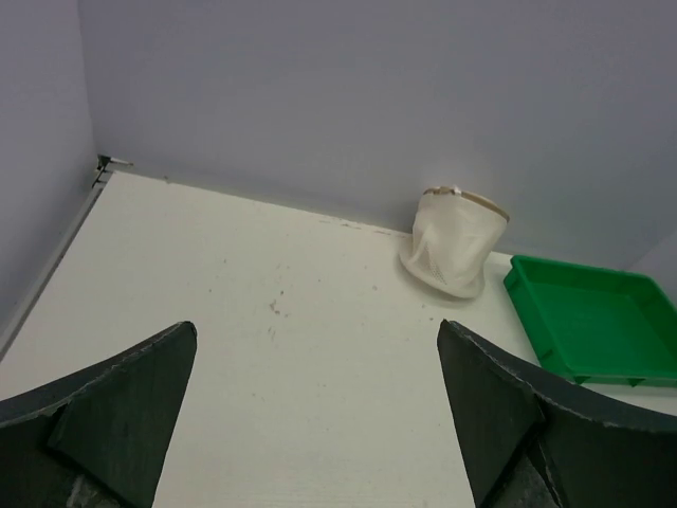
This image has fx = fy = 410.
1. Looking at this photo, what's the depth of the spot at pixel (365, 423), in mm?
539 mm.
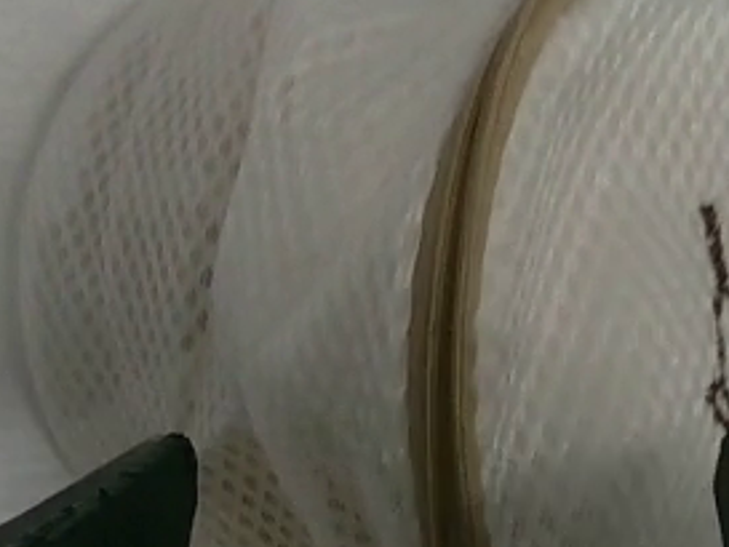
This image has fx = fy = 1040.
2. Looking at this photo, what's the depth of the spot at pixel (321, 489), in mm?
162 mm.
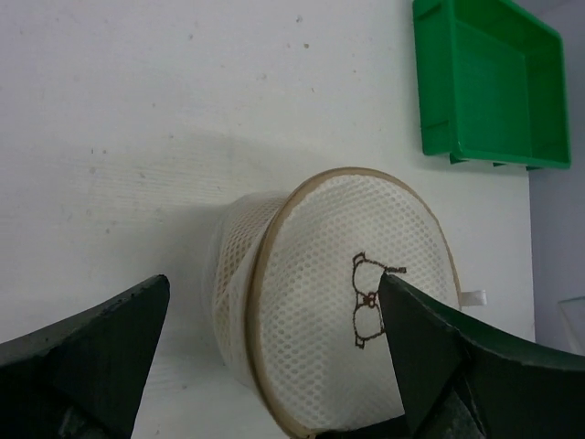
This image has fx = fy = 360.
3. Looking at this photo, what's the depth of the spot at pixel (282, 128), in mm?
353 mm.
